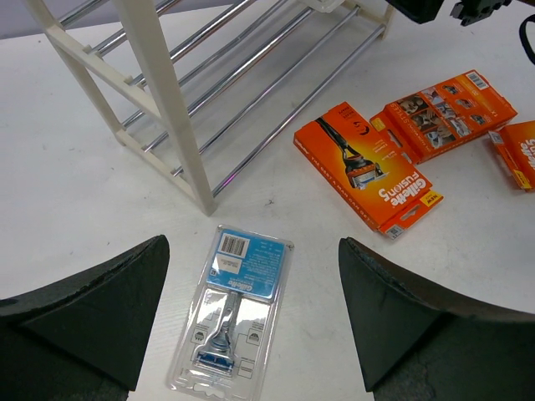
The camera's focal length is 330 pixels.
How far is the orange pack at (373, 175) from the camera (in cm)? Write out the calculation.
True size ~ 19.1 cm
Edge pixels: (320, 118), (414, 220)
Size in pixels = sqrt((414 - 320)**2 + (220 - 118)**2) = 139 px
Depth = focal length * true size / size in pixels = 330 * 19.1 / 139 = 45.3 cm
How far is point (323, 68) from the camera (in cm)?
54.5
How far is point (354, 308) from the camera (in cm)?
12.5
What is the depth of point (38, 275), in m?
0.402
